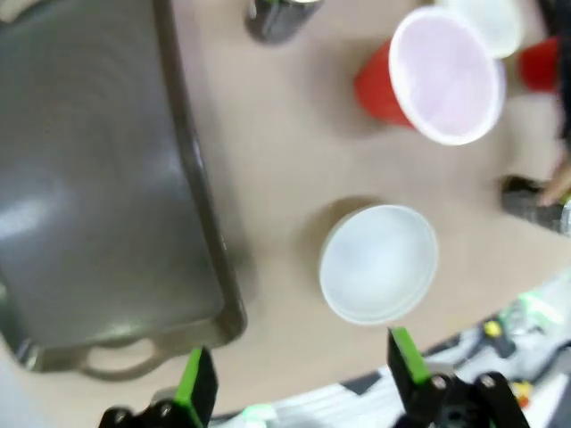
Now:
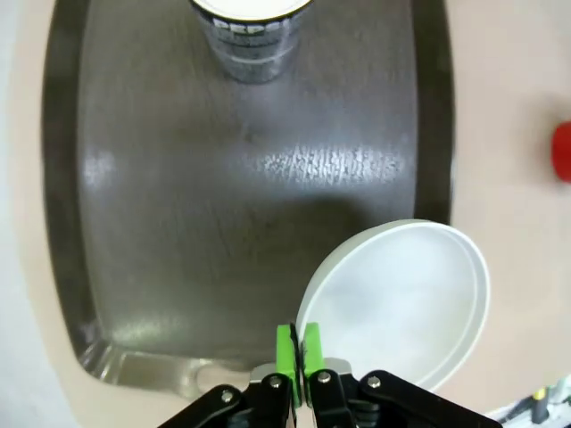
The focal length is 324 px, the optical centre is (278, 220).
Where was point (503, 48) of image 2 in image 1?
out of view
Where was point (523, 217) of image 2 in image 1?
[346, 151]
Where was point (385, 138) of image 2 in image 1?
[135, 130]
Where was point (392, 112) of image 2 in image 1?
[136, 106]
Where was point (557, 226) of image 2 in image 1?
[414, 148]
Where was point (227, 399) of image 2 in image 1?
on the gripper
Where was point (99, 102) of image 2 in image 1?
out of view
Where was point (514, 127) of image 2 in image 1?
[301, 63]
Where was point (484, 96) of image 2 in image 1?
[247, 47]
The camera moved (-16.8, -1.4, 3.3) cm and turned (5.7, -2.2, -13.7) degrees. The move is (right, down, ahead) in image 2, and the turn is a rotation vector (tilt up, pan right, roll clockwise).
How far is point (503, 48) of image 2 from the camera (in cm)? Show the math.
In image 1: out of view, so can't triangulate
Depth by eye ≈ 22.7 cm
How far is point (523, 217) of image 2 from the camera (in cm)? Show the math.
In image 1: (346, 151)
Lens distortion: too large to triangulate
Depth by eye ≈ 27.0 cm
